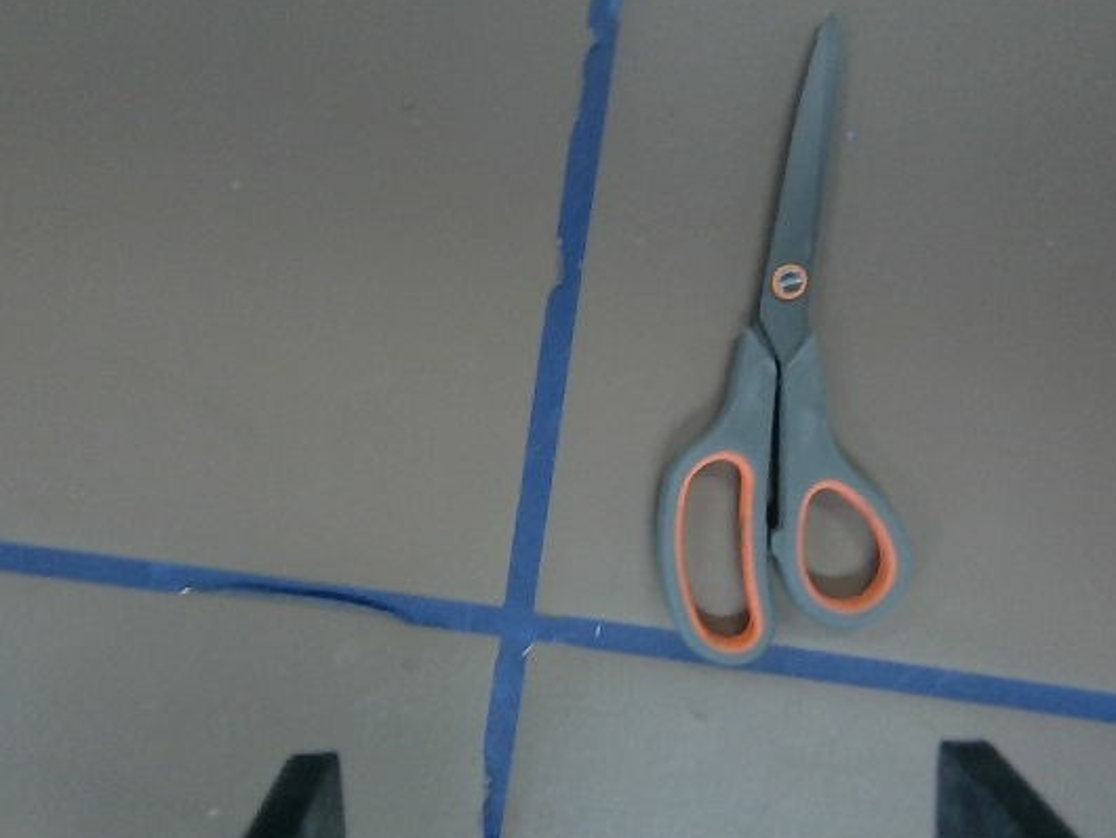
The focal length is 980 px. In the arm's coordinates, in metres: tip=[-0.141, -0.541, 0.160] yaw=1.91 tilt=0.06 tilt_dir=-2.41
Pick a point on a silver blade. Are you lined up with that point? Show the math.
Silver blade: pixel (782, 321)
Spot straight below the gripper: (613, 570)
Gap right in the image ≈ 0.053 m
Gap up in the image ≈ 0.079 m
Image right, in the arm's axes = (cos(yaw), sin(yaw)) = (cos(1.91), sin(1.91)) = (-0.333, 0.943)
Image up, in the arm's axes = (-sin(yaw), cos(yaw)) = (-0.943, -0.333)
Move = gap right * image right + gap up * image up = 0.053 * (-0.333, 0.943) + 0.079 * (-0.943, -0.333) = (-0.092, 0.024) m
New position = tip + move = (-0.141, -0.541) + (-0.092, 0.024) = (-0.233, -0.517) m
Length of the move = sqrt((-0.092)^2 + 0.024^2) = 0.095 m
Lined up (within 0.02 m)? 0.095 >= 0.02, so no
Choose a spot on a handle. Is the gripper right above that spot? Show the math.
Handle: pixel (735, 443)
Spot straight below the gripper: (613, 570)
Gap right in the image ≈ 0.039 m
Gap up in the image ≈ 0.041 m
Image right, in the arm's axes = (cos(yaw), sin(yaw)) = (cos(1.91), sin(1.91)) = (-0.333, 0.943)
Image up, in the arm's axes = (-sin(yaw), cos(yaw)) = (-0.943, -0.333)
Move = gap right * image right + gap up * image up = 0.039 * (-0.333, 0.943) + 0.041 * (-0.943, -0.333) = (-0.052, 0.023) m
New position = tip + move = (-0.141, -0.541) + (-0.052, 0.023) = (-0.193, -0.518) m
Length of the move = sqrt((-0.052)^2 + 0.023^2) = 0.057 m
Lined up (within 0.02 m)? 0.057 >= 0.02, so no
